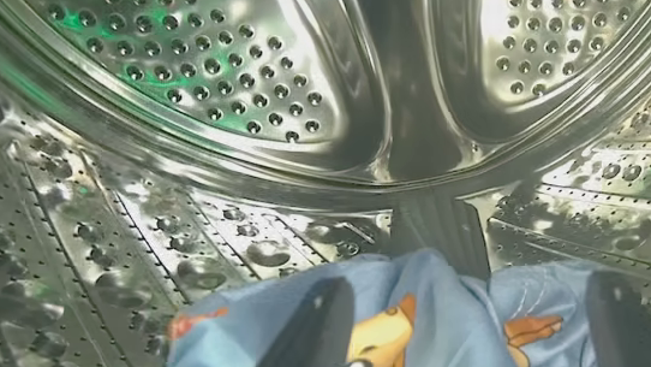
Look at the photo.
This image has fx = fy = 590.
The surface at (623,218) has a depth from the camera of 12.7 in.
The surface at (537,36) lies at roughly 14.6 in from the camera.
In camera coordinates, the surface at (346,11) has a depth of 14.7 in.
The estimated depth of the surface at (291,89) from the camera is 16.3 in.
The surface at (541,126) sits 15.6 in from the camera.
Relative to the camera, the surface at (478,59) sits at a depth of 14.9 in.
